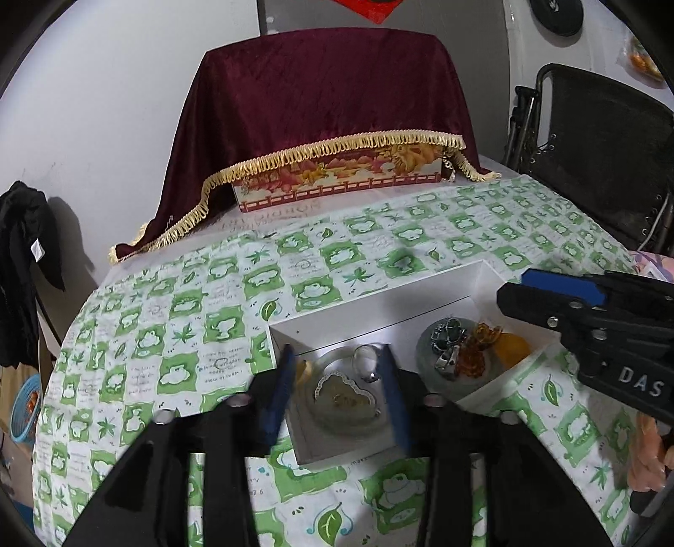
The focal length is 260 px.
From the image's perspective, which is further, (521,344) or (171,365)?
(171,365)

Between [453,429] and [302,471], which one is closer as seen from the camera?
[453,429]

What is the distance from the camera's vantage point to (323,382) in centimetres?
17.5

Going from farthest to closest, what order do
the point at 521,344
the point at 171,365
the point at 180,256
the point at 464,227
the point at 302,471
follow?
1. the point at 180,256
2. the point at 464,227
3. the point at 171,365
4. the point at 521,344
5. the point at 302,471

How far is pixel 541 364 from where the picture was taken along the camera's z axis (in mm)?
163

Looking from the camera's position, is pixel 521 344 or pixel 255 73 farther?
pixel 255 73

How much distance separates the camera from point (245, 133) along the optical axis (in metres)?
0.34

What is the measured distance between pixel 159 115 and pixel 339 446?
75.7cm

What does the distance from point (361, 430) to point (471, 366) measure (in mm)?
90

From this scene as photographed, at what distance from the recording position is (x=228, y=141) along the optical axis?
347mm

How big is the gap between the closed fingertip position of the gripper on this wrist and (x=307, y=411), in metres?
0.06

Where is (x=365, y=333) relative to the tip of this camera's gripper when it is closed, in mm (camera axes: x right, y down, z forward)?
(23, 3, 73)

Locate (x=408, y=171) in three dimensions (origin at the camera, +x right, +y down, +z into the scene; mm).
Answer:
(134, -217, 447)

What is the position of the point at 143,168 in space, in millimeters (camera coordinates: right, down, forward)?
(-526, -317, 502)

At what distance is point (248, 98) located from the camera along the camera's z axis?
304mm

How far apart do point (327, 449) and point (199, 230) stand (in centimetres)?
41.4

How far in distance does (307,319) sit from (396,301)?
67 millimetres

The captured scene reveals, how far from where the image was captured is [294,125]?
34.8cm

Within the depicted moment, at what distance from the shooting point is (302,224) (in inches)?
13.94

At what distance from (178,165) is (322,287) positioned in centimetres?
32.6

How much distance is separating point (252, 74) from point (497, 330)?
449 millimetres

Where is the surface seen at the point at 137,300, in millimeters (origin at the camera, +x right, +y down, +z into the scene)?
(-266, 19, 269)

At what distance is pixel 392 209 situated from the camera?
374 mm

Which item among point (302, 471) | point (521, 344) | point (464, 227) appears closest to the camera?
point (302, 471)

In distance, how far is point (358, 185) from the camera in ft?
1.49

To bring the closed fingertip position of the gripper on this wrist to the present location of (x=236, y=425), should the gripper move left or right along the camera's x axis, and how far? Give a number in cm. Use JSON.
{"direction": "left", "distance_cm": 3.1}

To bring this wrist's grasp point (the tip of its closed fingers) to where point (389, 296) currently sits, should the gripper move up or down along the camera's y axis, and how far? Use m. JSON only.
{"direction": "up", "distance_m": 0.027}
